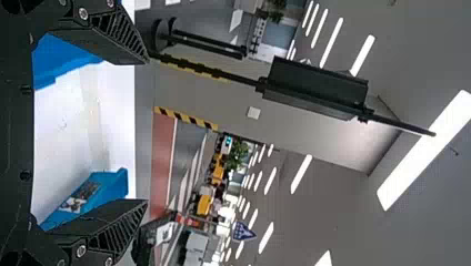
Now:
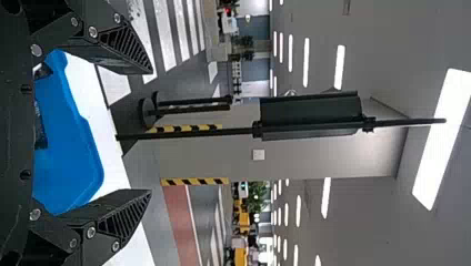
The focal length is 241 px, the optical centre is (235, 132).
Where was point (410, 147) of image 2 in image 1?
[393, 152]
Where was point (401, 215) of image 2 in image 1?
[359, 208]
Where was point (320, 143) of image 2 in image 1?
[314, 121]
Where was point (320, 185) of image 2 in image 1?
[299, 162]
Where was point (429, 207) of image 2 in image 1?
[385, 208]
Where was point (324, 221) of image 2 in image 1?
[291, 195]
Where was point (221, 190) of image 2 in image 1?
[206, 139]
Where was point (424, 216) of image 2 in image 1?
[378, 214]
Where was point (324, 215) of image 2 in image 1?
[292, 191]
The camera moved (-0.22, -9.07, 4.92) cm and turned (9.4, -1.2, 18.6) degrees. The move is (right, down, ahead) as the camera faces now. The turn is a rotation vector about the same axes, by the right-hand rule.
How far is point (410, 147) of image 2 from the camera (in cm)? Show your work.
Match in image 1: (393, 152)
Lens distortion: small
Corrected for the turn = (393, 152) rotated by (-9.4, 1.2, -18.6) degrees = (406, 138)
Disparity in y = 138 - 147 = -9 px, too small to triangulate
Depth by eye ~ 241.0 cm
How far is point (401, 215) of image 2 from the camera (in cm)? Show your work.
Match in image 1: (359, 208)
Lens distortion: small
Corrected for the turn = (359, 208) rotated by (-9.4, 1.2, -18.6) degrees = (398, 206)
Disparity in y = 206 - 215 = -9 px, too small to triangulate
Depth by eye ~ 257.0 cm
